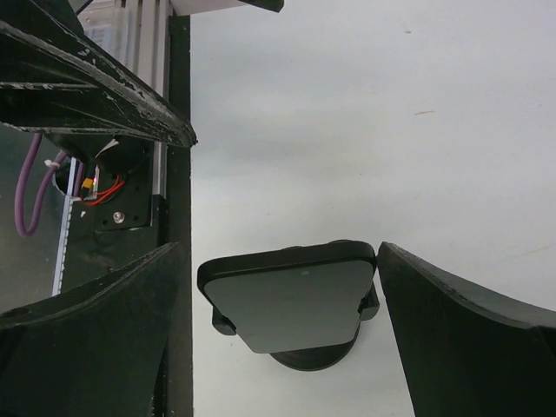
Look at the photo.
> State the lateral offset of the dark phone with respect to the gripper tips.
right 0.6 centimeters
